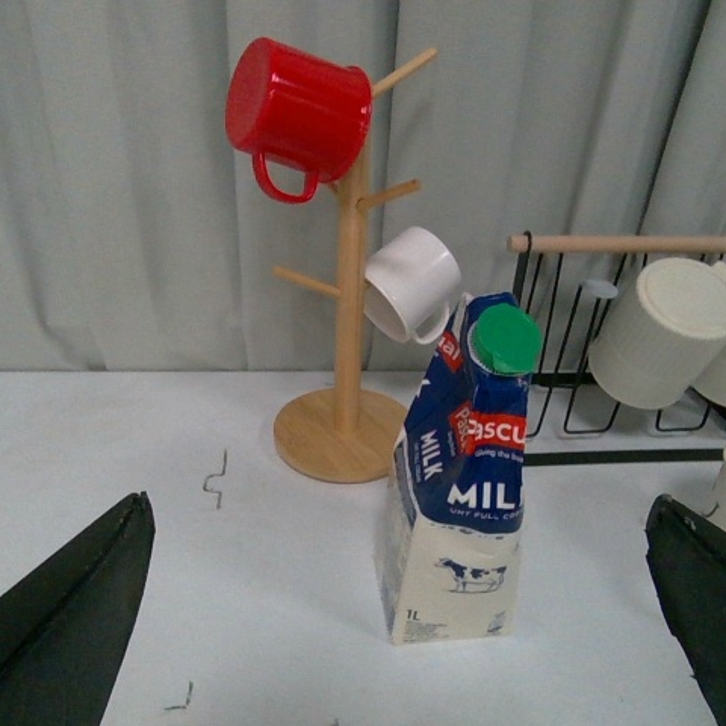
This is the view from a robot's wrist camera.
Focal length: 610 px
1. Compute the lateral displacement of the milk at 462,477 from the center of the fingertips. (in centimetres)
5.2 to the right
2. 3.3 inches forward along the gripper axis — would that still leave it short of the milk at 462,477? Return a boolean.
True
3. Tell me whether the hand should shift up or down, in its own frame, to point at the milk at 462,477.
down
